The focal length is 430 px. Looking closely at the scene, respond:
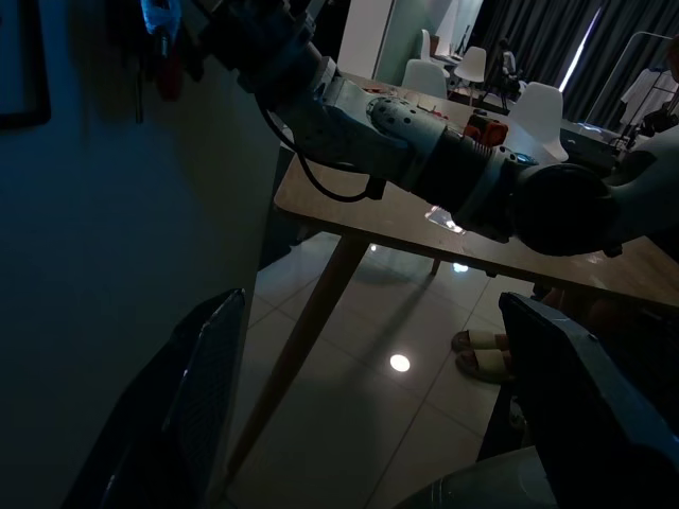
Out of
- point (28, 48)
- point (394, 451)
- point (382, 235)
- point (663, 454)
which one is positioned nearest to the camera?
point (663, 454)

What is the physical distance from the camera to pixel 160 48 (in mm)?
272

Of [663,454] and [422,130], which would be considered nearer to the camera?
[663,454]

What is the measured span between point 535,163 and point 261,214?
1.112ft

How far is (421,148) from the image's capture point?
0.309 metres

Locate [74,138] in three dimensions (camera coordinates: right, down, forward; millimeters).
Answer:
(-174, -76, 275)

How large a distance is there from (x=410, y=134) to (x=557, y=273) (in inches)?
17.27

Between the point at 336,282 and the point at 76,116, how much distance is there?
44.0 centimetres

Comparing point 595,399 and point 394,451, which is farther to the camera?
point 394,451

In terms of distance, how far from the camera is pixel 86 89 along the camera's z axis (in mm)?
267

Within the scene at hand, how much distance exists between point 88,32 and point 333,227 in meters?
0.361

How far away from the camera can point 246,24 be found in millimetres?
277

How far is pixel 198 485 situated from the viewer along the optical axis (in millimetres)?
73

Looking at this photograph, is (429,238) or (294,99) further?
(429,238)

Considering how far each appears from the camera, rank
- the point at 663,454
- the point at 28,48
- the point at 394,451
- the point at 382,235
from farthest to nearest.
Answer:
1. the point at 394,451
2. the point at 382,235
3. the point at 28,48
4. the point at 663,454

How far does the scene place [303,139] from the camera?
1.080 ft

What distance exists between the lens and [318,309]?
27.06 inches

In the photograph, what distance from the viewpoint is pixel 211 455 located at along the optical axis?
0.081 metres

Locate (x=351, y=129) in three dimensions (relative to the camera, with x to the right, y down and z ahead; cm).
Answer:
(0.8, -9.2, 31.3)

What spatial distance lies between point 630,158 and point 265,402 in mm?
686

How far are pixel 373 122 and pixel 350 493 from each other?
0.832 metres

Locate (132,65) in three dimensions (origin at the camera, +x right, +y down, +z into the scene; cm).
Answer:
(-14.2, -12.9, 28.5)

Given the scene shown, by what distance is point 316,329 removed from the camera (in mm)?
713
